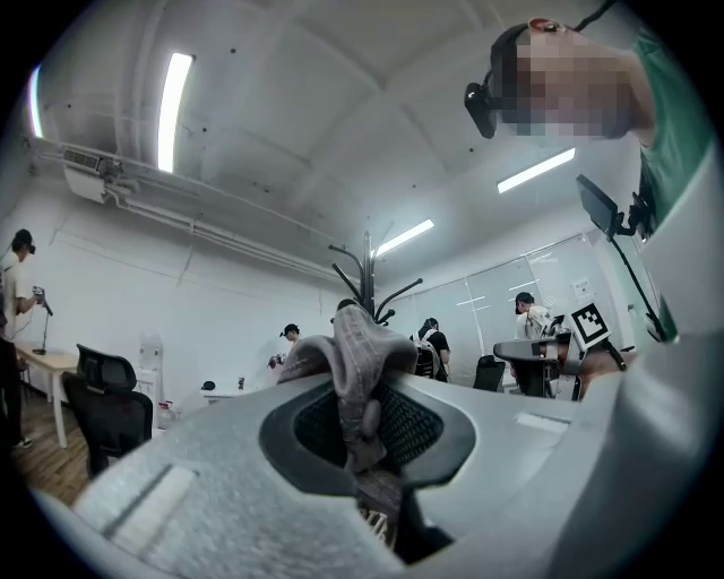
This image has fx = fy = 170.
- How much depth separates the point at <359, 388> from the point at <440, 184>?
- 8.6 ft
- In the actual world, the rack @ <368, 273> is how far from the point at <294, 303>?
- 9.5 ft
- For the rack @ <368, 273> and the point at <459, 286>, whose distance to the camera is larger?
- The point at <459, 286>
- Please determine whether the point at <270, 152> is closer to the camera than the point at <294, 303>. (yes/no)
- Yes
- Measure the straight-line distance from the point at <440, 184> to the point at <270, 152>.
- 9.5 ft
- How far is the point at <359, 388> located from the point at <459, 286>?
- 11.9 ft
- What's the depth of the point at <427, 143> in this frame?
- 6.7 ft
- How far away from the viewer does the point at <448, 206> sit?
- 10.1 ft
